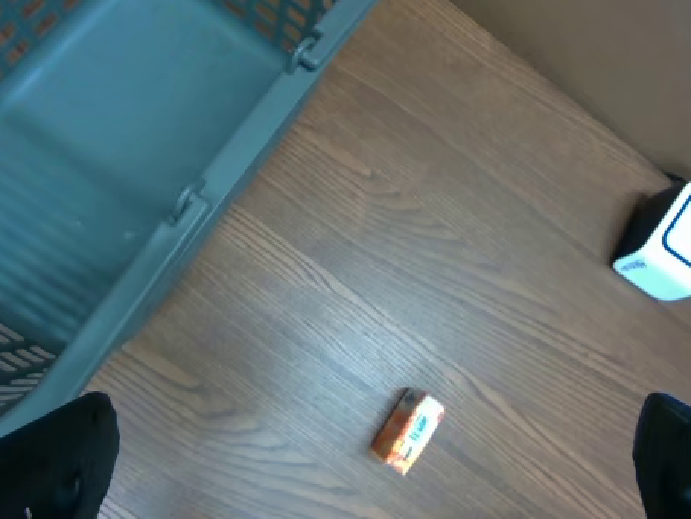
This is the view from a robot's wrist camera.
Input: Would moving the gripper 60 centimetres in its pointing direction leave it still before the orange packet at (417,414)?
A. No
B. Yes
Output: A. No
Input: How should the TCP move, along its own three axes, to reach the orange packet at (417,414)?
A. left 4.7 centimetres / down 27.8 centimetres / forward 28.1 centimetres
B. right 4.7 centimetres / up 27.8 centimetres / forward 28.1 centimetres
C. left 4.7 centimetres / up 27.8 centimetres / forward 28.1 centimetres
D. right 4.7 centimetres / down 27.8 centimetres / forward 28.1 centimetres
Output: D. right 4.7 centimetres / down 27.8 centimetres / forward 28.1 centimetres
